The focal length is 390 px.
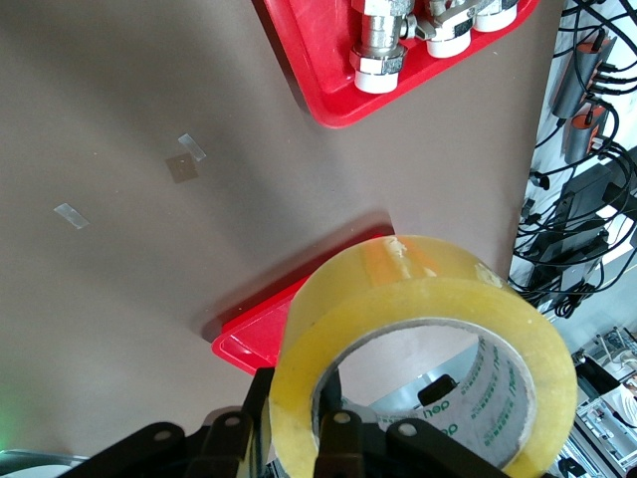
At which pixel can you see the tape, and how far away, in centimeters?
[428,368], 121.0 centimeters

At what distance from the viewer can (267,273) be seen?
554 millimetres

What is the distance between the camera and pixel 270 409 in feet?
0.441

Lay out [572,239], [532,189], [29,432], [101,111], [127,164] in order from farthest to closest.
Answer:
[572,239] → [532,189] → [29,432] → [127,164] → [101,111]

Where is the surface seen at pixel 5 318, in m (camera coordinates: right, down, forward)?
(-0.348, 0.082, 0.421)

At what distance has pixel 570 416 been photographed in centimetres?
14.1

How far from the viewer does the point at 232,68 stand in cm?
33.5

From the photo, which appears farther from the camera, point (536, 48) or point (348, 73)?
point (536, 48)

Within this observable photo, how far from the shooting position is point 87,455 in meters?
0.714

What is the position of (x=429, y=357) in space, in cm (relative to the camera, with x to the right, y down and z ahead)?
(31.8, 33.5, 113.5)

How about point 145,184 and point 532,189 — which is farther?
point 532,189

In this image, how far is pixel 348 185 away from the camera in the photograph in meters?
0.498

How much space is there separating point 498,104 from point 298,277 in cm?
36.7

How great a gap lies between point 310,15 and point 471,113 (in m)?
0.265

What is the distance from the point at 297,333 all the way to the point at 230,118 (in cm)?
29.1

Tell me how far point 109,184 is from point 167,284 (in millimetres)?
164

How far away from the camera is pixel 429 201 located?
0.593 m

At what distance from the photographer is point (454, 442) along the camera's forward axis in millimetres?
104
